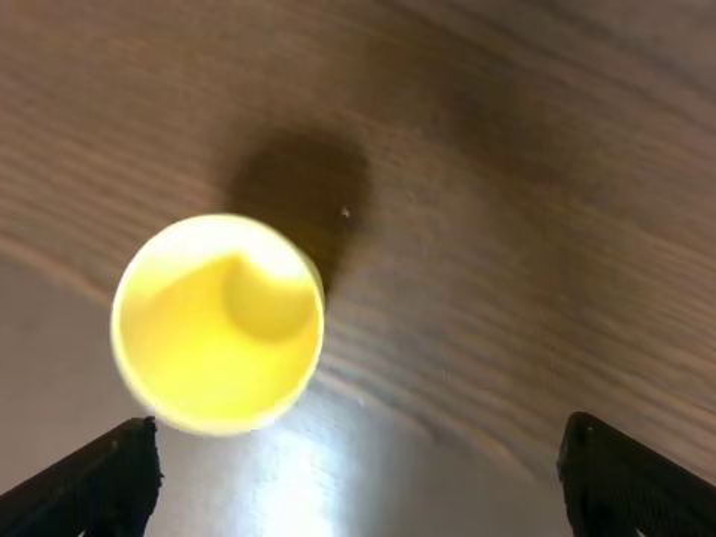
i need the depth for the yellow cup near x=217, y=324
Round it. Reply in plain English. -> The camera sees the yellow cup near x=217, y=324 at a depth of 25 cm.
i need the depth for the spot at x=111, y=491
Round it. Reply in plain English. -> From where the picture was taken, the spot at x=111, y=491 is about 8 cm away.
At what distance from the camera does the spot at x=604, y=460 appear? Round it. Reply in plain English. -> The depth at the spot at x=604, y=460 is 7 cm.
what's the real distance the yellow cup near x=217, y=324 to the spot at x=472, y=39
Round it. Reply in plain English. -> Taking depth into account, the yellow cup near x=217, y=324 and the spot at x=472, y=39 are 19 cm apart.
how far away is the spot at x=694, y=379 from the camera in this shot
Round it. Reply in plain English. -> The photo places the spot at x=694, y=379 at a depth of 25 cm.
Give the depth of the spot at x=236, y=333 relative to the camera. Round it. Reply in plain English. -> From the lens, the spot at x=236, y=333 is about 26 cm away.
I want to know how far the spot at x=472, y=39 is from the camera. Round it. Reply in plain English. -> From where the picture was taken, the spot at x=472, y=39 is about 25 cm away.
distance camera the spot at x=185, y=434
Round it. Reply in plain English. -> The camera sees the spot at x=185, y=434 at a depth of 27 cm.
